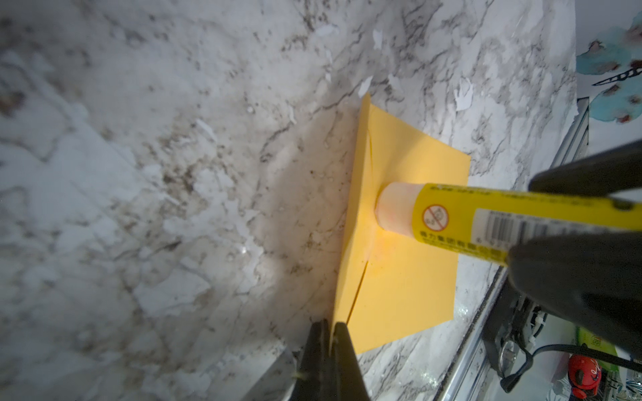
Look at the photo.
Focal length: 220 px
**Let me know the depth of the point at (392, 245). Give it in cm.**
Roughly 10.8cm.

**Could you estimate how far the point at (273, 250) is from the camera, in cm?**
Roughly 8.1cm.

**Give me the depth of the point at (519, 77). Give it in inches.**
Roughly 7.5in.

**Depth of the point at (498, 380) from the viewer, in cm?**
Roughly 22.3cm.

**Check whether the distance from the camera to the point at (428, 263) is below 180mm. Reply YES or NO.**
YES.

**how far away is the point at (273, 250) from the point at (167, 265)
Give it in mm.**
Roughly 31mm.

